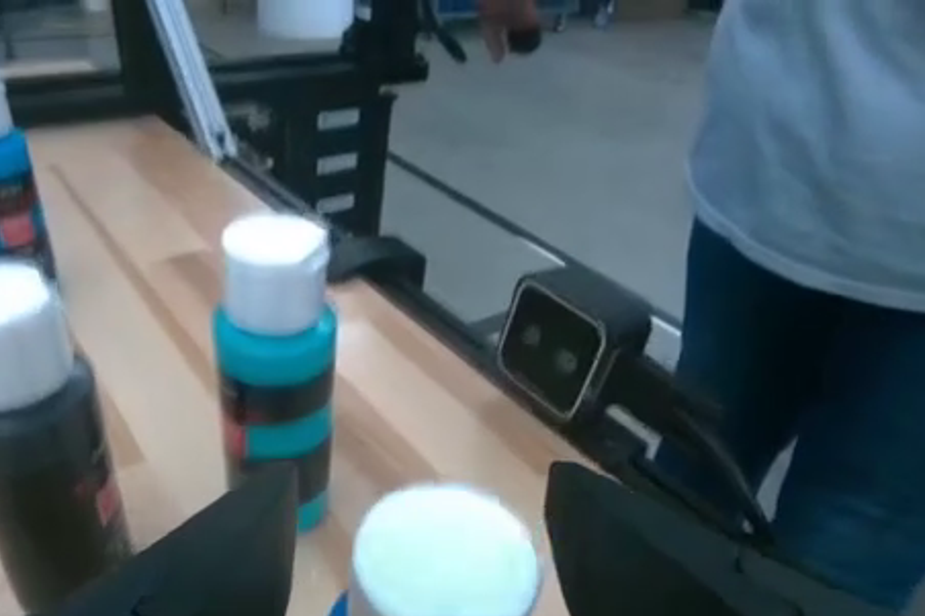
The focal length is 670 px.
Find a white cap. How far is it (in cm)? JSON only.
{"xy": [443, 559], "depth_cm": 9.3}
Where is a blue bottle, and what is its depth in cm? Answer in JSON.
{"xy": [275, 318], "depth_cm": 16.7}
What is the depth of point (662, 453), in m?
0.255
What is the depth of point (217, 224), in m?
0.388
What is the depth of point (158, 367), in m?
0.281
